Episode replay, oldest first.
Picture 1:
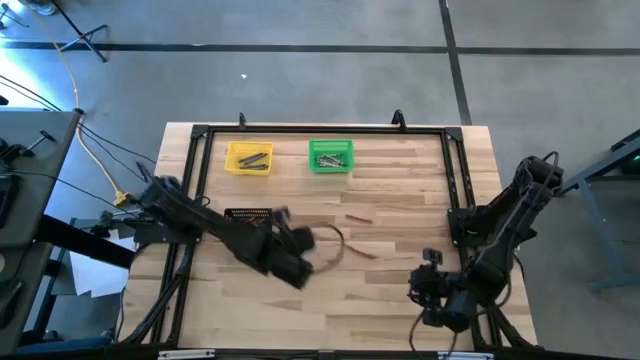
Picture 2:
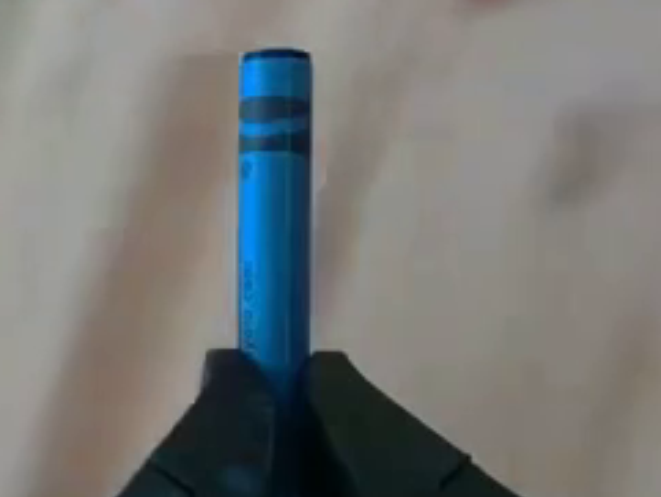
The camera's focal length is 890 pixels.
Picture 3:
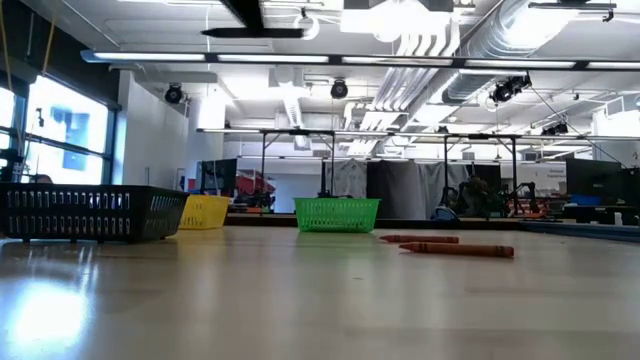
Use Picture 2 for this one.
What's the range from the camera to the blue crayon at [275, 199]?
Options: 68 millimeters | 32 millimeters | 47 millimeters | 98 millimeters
98 millimeters
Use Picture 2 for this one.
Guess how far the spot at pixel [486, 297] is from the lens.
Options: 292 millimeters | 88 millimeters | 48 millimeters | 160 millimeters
292 millimeters
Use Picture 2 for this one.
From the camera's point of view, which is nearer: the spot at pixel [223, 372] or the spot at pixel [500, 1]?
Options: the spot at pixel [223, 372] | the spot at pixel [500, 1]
the spot at pixel [223, 372]
